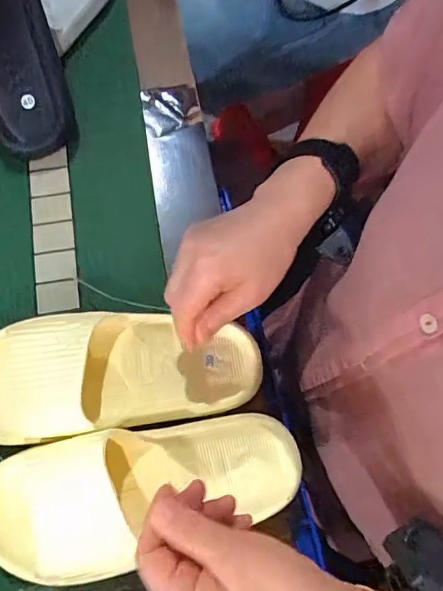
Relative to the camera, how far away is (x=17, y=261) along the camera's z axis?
0.47 metres

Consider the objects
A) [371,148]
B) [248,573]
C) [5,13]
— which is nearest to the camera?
[248,573]

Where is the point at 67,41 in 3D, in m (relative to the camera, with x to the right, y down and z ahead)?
(-0.171, -0.282, 0.535)

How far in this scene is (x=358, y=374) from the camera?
14.57 inches

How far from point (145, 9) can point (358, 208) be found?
423 mm

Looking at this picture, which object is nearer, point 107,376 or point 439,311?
point 439,311

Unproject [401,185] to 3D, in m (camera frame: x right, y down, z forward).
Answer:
(0.114, -0.070, 0.321)

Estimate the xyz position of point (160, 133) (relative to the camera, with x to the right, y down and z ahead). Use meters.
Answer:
(-0.067, -0.177, 0.534)

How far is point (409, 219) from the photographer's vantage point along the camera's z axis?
309 millimetres

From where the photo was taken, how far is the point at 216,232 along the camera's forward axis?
35.7 cm

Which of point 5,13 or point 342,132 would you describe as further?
point 5,13

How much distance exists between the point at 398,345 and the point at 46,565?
297 millimetres

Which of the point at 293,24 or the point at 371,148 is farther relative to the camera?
the point at 293,24

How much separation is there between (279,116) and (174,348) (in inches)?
32.48

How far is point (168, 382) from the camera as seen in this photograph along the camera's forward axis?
0.42 metres

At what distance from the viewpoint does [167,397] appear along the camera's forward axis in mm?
409

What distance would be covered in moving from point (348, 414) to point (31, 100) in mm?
424

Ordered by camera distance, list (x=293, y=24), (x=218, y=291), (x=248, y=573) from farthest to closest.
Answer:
(x=293, y=24), (x=218, y=291), (x=248, y=573)

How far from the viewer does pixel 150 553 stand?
28.4cm

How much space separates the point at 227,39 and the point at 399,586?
593 mm

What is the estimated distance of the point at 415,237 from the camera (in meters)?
0.30

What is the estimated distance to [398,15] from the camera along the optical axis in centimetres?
41.2

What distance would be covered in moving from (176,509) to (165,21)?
59.6 cm
